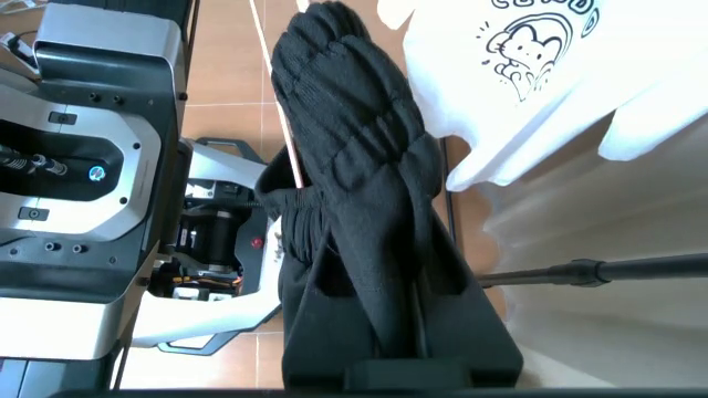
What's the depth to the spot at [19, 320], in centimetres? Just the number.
32.2
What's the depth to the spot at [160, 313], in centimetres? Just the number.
92.0
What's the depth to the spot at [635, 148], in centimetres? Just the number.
53.4
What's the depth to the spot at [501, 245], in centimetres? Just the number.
119.7
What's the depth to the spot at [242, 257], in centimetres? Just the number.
100.5
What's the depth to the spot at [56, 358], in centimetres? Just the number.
31.9
